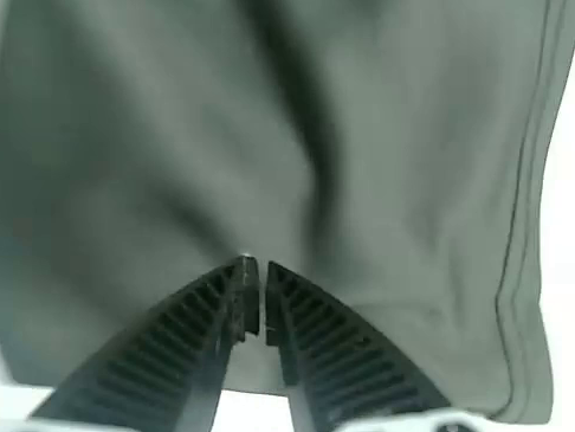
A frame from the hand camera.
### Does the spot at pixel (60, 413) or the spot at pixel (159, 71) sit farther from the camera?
The spot at pixel (159, 71).

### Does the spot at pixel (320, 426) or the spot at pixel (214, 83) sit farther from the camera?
The spot at pixel (214, 83).

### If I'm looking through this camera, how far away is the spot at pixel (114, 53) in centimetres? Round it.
20 cm.

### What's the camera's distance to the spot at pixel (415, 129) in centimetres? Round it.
23 cm.

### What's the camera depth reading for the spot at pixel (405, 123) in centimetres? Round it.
23 cm.

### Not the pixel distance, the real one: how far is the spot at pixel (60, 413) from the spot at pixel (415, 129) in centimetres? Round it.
18 cm.

